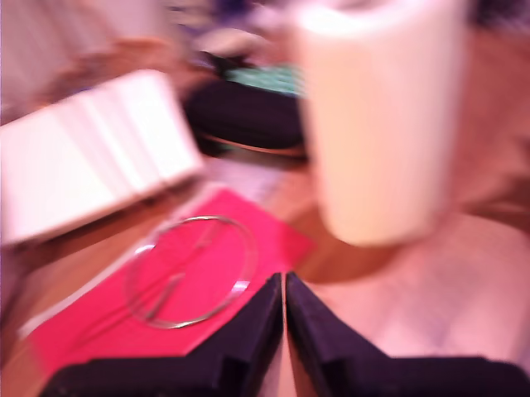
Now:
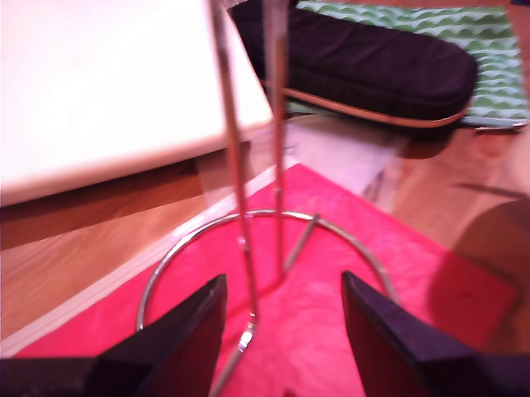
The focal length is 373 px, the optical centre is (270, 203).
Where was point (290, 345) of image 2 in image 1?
[198, 281]
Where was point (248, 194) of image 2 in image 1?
[194, 207]
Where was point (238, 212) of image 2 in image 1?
[183, 219]
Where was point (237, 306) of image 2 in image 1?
[176, 267]
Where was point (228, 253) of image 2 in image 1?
[176, 242]
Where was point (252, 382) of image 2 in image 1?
[178, 298]
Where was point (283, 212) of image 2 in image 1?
[207, 216]
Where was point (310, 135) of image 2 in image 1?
[234, 164]
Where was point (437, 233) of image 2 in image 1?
[288, 217]
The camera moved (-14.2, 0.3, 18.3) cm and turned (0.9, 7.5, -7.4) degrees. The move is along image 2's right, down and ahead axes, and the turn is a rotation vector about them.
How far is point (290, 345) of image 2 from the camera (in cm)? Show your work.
Same point in image 1: (198, 281)
Lens distortion: small
Corrected for the turn = (198, 281) rotated by (-0.9, -7.5, 7.4) degrees = (135, 277)
Disparity in x = 135 - 290 = -155 px
Pixels from centre = 135 - 270 = -135 px
Depth = (focal length * move right - pixels from centre * move ahead) / disparity = (373 * (-14.2) - (-135) * 18.3) / (-155) = (-5296.6 - (-2470.5)) / (-155) = -2826.1 / (-155) = 18.2 cm
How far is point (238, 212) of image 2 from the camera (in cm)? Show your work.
Same point in image 1: (183, 219)
Lens distortion: small
Corrected for the turn = (183, 219) rotated by (-0.9, -7.5, 7.4) degrees = (128, 211)
Disparity in x = 128 - 238 = -110 px
Pixels from centre = 128 - 270 = -142 px
Depth = (focal length * move right - pixels from centre * move ahead) / disparity = (373 * (-14.2) - (-142) * 18.3) / (-110) = (-5296.6 - (-2598.6)) / (-110) = -2698 / (-110) = 24.5 cm
